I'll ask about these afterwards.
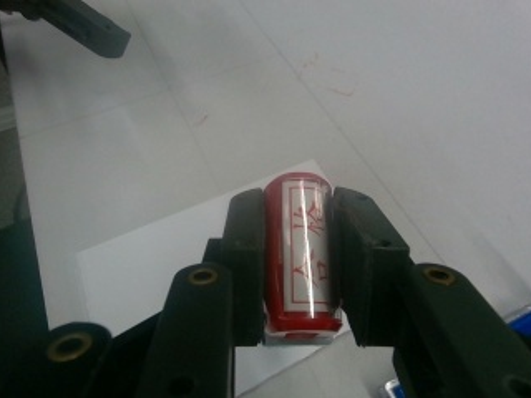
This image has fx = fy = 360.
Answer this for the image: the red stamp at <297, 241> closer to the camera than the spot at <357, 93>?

Yes.

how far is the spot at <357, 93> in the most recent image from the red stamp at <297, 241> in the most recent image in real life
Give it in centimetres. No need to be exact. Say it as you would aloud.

Twenty centimetres.

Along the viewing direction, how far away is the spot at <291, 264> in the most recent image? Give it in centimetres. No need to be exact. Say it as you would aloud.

Nine centimetres.

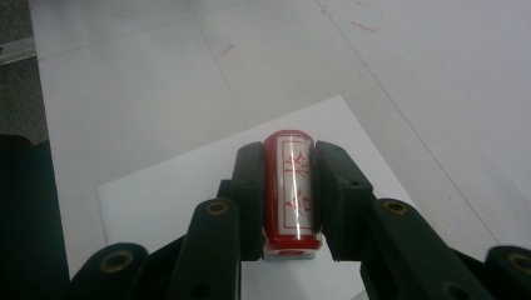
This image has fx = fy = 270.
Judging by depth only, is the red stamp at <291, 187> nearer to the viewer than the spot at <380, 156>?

Yes.

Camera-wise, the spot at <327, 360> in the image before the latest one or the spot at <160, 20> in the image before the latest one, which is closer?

The spot at <327, 360> in the image before the latest one.

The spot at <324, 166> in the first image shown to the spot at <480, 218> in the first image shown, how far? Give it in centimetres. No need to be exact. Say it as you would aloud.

Ten centimetres.

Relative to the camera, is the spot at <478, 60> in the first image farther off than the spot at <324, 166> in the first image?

Yes.

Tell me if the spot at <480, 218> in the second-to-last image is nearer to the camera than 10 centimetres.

No.

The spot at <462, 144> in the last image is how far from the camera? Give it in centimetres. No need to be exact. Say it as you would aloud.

Sixteen centimetres.

